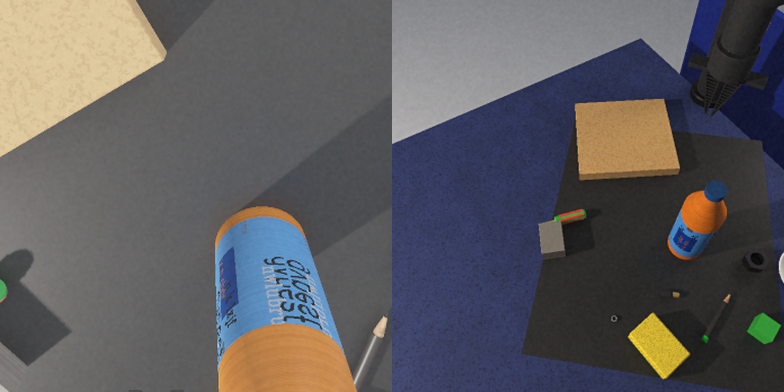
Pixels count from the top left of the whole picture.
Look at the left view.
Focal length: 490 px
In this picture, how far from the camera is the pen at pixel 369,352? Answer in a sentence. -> Relative to the camera, the pen at pixel 369,352 sits at a depth of 41.3 centimeters.
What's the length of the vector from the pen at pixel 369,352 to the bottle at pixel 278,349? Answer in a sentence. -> The actual distance between the pen at pixel 369,352 and the bottle at pixel 278,349 is close to 21.1 centimeters.
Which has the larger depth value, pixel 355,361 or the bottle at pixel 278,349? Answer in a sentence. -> Depth comparison of pixel 355,361 and the bottle at pixel 278,349: the farther is pixel 355,361.
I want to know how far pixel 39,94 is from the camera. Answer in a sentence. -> Looking through the camera, pixel 39,94 is about 30.0 centimeters away.
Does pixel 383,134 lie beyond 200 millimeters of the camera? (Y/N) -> Y.
